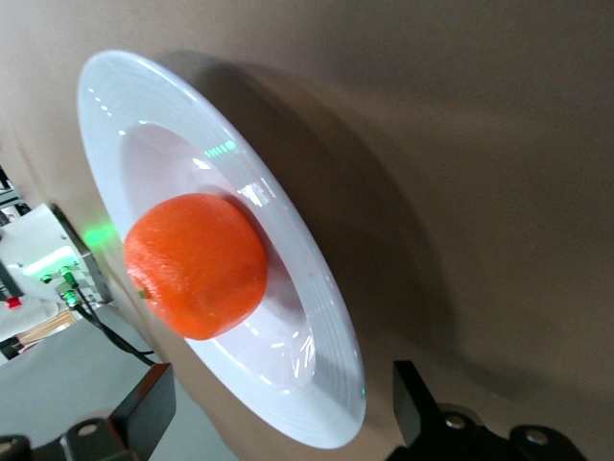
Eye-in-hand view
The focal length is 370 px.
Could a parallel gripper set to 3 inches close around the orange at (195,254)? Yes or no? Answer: Yes
